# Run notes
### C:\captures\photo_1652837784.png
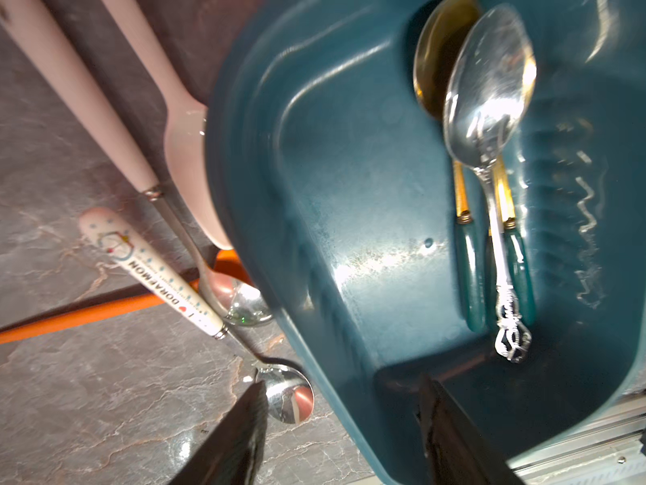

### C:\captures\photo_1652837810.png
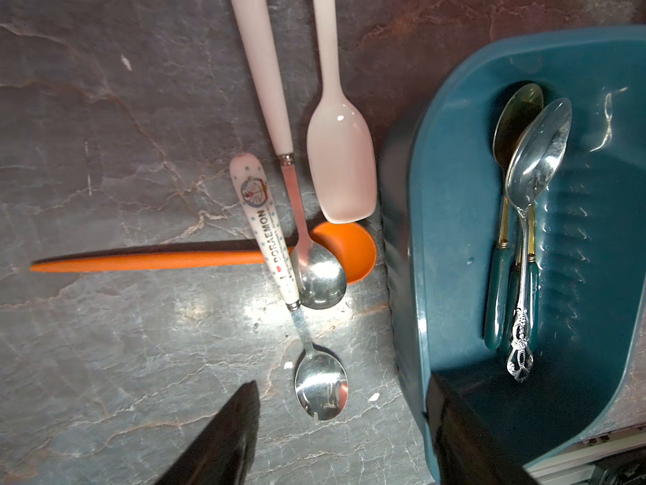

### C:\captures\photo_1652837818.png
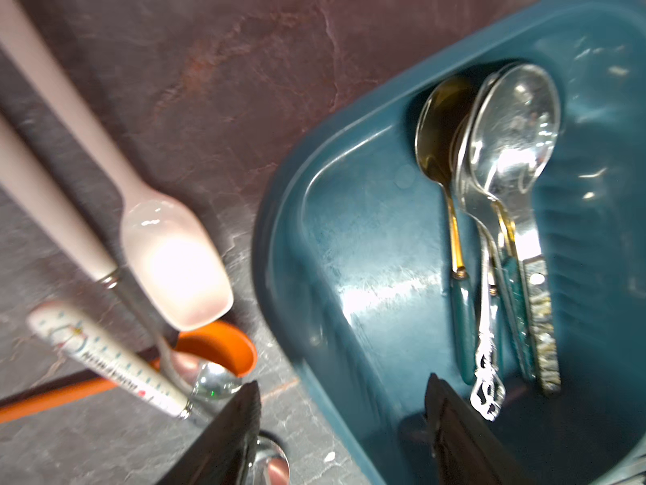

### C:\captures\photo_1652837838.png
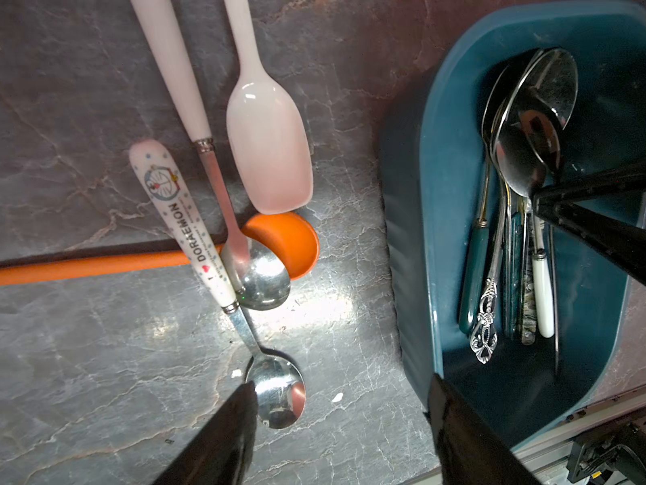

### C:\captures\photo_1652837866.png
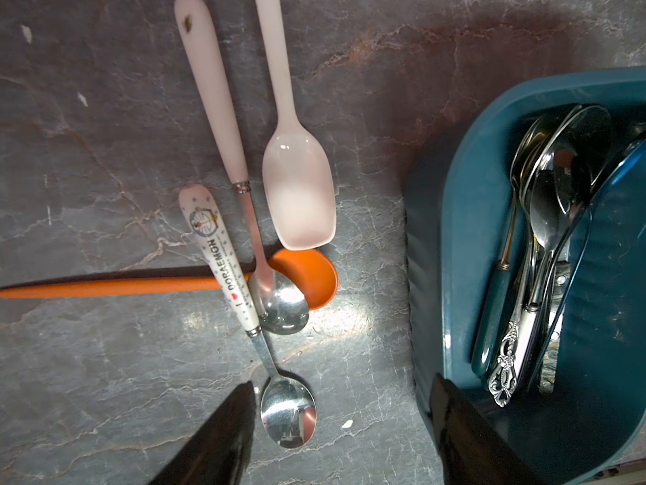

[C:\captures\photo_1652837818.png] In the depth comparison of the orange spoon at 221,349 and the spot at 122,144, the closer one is the spot at 122,144.
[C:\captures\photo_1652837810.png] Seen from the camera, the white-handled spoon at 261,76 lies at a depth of 13.4 centimetres.
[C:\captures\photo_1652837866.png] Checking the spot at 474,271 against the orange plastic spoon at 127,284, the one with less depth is the orange plastic spoon at 127,284.
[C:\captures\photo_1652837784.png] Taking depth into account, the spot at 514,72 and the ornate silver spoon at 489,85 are 1.2 centimetres apart.
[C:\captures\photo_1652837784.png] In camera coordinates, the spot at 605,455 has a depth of 30.3 centimetres.
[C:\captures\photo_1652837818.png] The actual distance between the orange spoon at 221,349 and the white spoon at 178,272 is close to 4.7 centimetres.
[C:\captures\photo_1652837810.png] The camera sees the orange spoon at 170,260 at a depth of 15.4 centimetres.
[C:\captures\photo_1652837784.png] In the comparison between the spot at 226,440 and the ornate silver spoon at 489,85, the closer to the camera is the spot at 226,440.
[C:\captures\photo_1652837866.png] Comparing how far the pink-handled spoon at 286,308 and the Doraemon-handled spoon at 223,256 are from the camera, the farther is the pink-handled spoon.
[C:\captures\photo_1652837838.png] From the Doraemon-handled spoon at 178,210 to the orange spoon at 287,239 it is 5.4 centimetres.
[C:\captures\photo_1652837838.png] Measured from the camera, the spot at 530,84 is 15.6 centimetres away.
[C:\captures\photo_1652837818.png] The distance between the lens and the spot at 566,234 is 15.3 centimetres.
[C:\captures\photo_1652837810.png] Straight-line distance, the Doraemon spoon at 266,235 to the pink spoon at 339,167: 5.3 centimetres.
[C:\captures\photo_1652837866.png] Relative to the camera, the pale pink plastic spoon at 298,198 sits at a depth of 15.3 centimetres.
